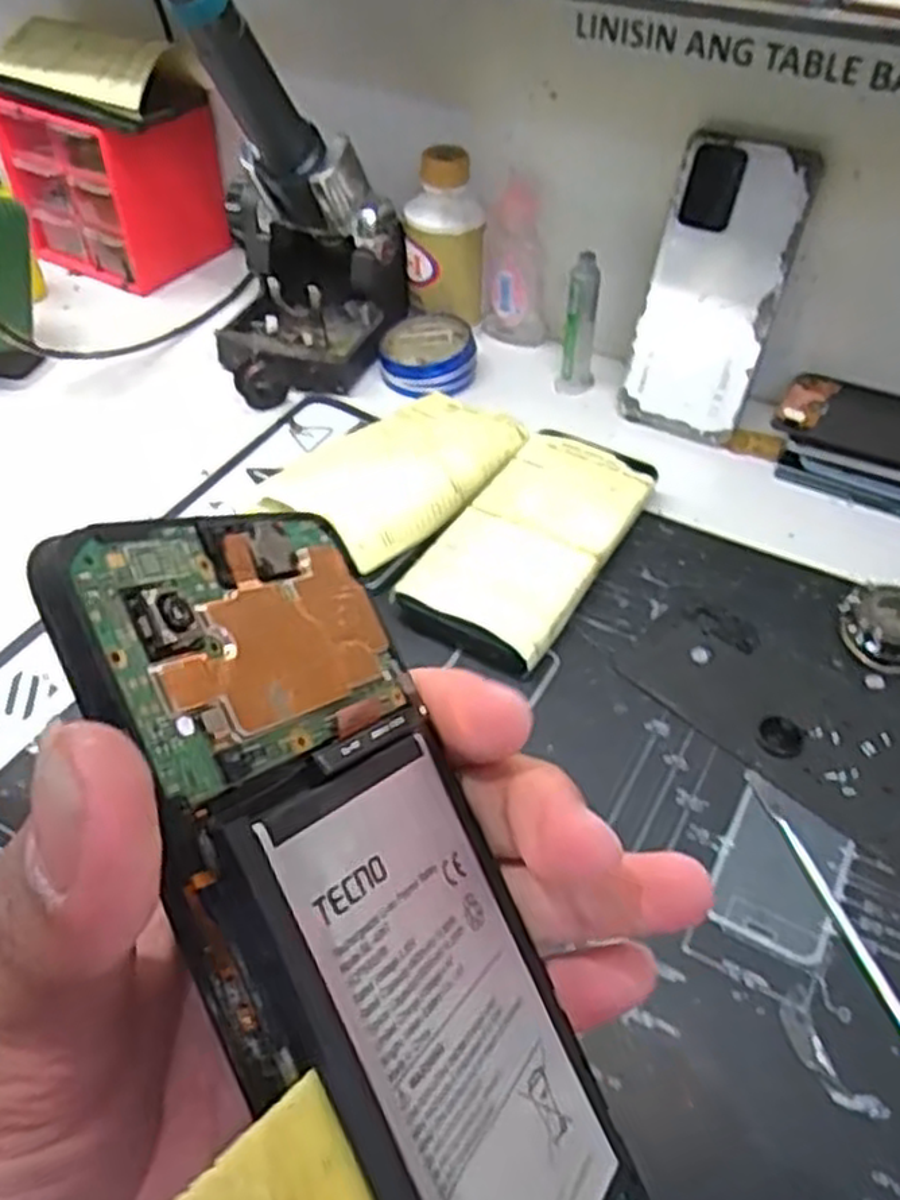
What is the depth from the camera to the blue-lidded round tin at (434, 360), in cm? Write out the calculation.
Edge pixels: (378, 356), (477, 356)
Physical span parallel to the image plane ≈ 6.6 cm
Span in the image = 477 - 378 = 99 px
Focal length ≈ 910 px
Depth = focal length * physical span / span in the image = 910 * 6.6 / 99 = 60.7 cm
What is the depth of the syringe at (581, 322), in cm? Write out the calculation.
Edge pixels: (591, 251), (572, 394)
Physical span parallel to the image plane ≈ 9.1 cm
Span in the image = sqrt((591 - 572)^2 + (394 - 251)^2) = 144 px
Depth = focal length * physical span / span in the image = 910 * 9.1 / 144 = 57.5 cm
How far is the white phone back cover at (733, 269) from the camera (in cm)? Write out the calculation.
Edge pixels: (762, 142), (671, 433)
Physical span parallel to the image plane ≈ 17.8 cm
Span in the image = sqrt((762 - 671)^2 + (433 - 142)^2) = 305 px
Depth = focal length * physical span / span in the image = 910 * 17.8 / 305 = 53.1 cm
